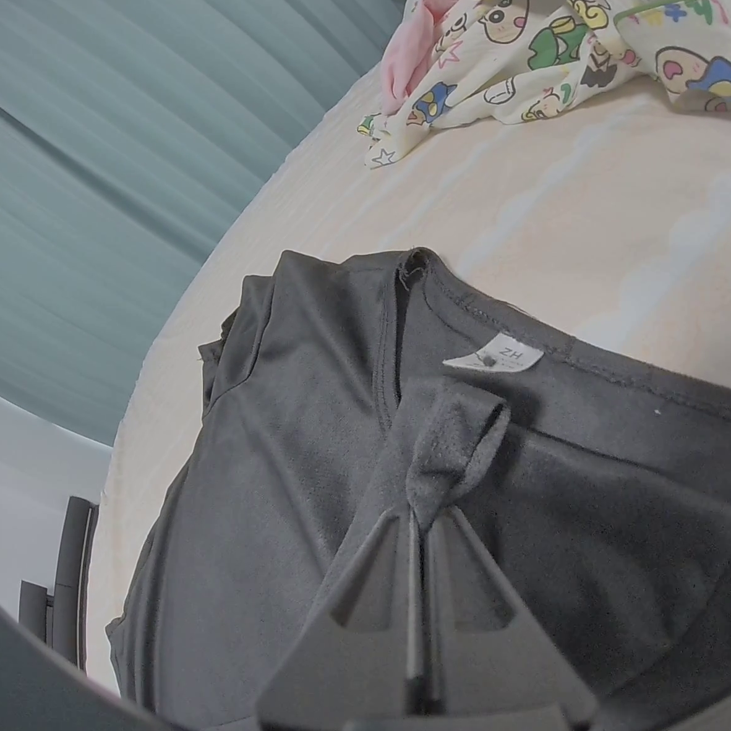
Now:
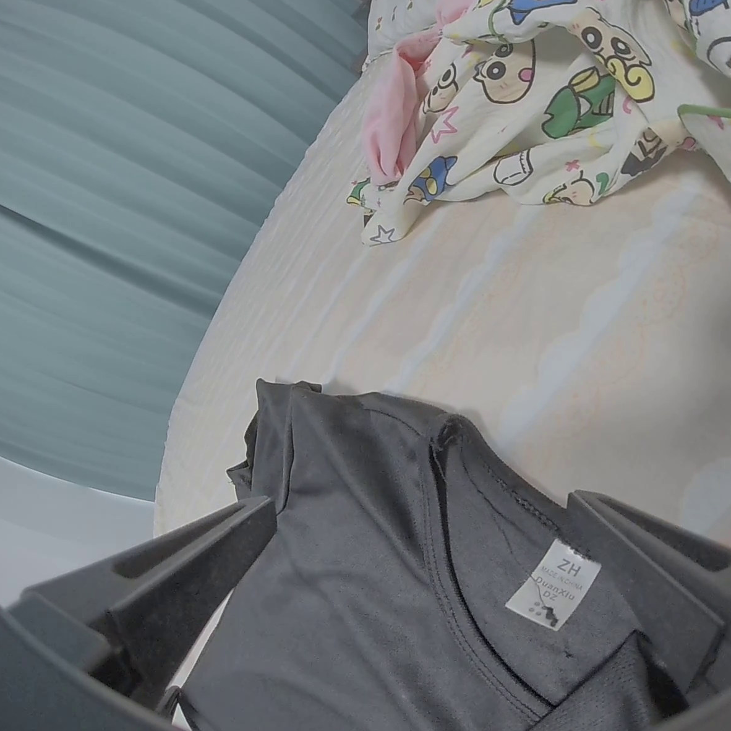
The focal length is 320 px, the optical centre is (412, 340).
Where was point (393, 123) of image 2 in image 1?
[407, 55]
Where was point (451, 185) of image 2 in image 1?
[448, 107]
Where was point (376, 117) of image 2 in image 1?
[396, 51]
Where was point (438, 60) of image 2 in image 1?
[454, 12]
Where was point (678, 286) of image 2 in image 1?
[617, 154]
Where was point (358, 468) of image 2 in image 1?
[325, 311]
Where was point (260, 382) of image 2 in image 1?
[248, 278]
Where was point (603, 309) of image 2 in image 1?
[556, 174]
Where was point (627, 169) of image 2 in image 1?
[585, 80]
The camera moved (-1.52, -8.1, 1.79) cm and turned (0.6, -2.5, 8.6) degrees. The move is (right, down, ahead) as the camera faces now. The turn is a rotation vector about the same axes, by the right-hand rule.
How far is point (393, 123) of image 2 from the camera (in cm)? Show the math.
In image 1: (407, 55)
Lens distortion: too large to triangulate
Depth ~ 19.8 cm
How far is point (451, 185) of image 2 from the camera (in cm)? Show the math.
In image 1: (448, 107)
Lens distortion: too large to triangulate
Depth ~ 20.4 cm
